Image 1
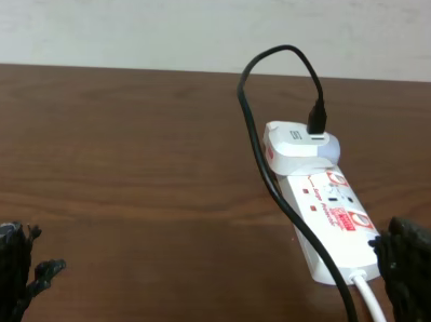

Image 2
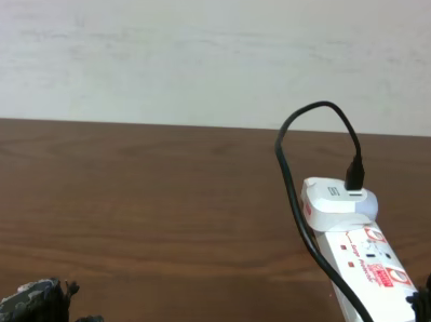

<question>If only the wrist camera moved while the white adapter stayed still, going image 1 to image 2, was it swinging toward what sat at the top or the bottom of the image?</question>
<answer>the top</answer>
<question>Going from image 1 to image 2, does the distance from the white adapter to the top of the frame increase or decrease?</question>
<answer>increase</answer>
